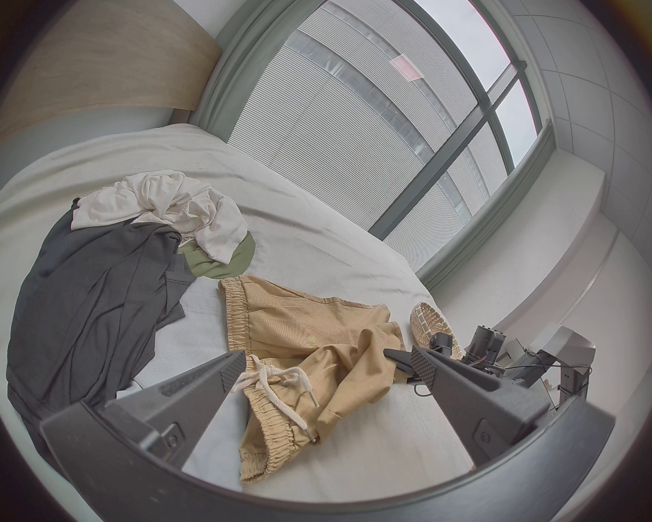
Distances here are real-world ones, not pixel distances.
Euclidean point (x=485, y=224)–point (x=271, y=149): 209.8 cm.
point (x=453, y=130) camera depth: 111.3 cm.
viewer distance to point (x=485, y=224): 147.0 cm.
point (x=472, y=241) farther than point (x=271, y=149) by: 56.2 cm.
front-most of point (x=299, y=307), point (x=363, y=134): Point (x=299, y=307).
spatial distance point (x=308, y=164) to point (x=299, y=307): 109.7 cm.
